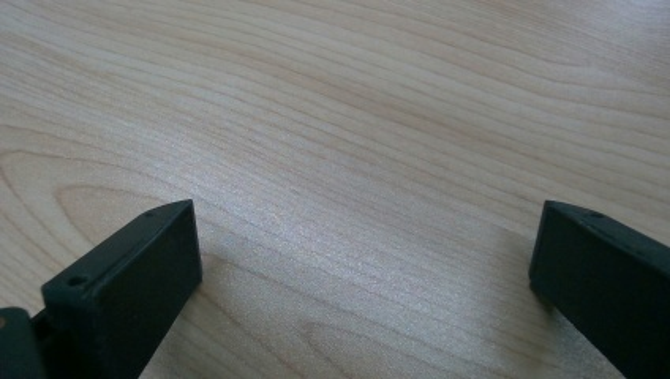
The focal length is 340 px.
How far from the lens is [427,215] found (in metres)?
0.104

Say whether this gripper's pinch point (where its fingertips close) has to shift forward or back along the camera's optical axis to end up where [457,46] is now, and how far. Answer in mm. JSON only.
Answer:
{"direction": "forward", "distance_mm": 25}

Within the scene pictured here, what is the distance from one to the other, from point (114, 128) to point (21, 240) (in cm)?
4.4

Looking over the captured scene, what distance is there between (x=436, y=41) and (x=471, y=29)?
0.056 feet

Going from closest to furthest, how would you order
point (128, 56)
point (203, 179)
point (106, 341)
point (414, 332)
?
point (106, 341)
point (414, 332)
point (203, 179)
point (128, 56)

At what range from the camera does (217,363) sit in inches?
3.41

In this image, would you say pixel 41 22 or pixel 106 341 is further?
pixel 41 22

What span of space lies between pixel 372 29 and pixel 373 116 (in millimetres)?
45

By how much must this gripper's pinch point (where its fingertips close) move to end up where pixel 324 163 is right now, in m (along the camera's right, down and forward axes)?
(-0.012, -0.015, 0.000)

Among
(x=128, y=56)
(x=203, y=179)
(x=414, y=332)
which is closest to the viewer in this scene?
(x=414, y=332)

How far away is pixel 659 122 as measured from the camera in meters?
0.120

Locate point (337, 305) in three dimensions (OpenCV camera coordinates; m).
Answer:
(0.001, 0.032, 0.093)

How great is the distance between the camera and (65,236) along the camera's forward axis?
0.333 feet

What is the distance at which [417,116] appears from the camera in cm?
12.1

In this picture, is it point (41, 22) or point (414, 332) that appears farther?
point (41, 22)

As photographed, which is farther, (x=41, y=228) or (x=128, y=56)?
(x=128, y=56)

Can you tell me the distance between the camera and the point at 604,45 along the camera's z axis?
5.40 inches

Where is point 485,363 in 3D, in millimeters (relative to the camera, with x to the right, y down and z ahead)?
(38, 44, 87)

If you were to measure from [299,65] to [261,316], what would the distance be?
0.300 ft

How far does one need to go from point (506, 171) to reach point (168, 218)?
0.327ft

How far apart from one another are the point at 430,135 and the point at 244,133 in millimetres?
64

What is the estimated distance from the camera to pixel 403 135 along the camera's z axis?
0.386 ft

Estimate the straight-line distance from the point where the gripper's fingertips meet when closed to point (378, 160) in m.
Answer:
0.017

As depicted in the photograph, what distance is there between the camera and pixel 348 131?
0.118 m

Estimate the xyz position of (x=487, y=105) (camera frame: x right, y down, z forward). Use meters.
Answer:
(0.055, -0.030, 0.124)

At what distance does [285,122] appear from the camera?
120mm

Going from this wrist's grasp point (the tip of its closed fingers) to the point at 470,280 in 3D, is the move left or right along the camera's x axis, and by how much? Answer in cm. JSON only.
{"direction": "right", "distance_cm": 2.9}
